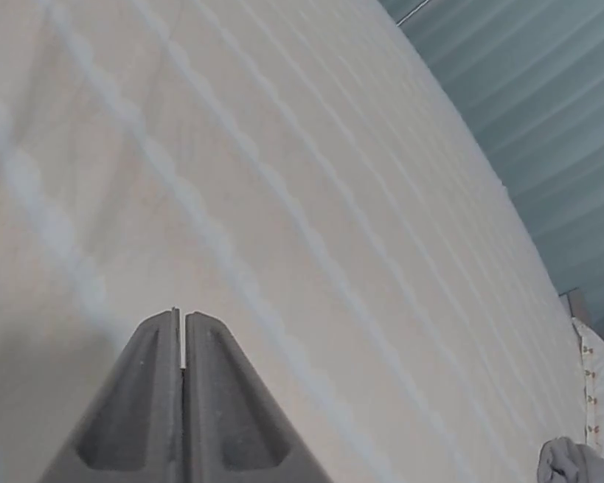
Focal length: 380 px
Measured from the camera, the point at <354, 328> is 0.30m away.
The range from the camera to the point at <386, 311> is 0.34m.
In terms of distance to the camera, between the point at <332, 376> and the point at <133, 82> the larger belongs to the point at <332, 376>.
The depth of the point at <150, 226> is 0.19m.
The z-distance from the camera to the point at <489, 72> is 1.25m.
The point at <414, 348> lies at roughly 0.36m from the camera.
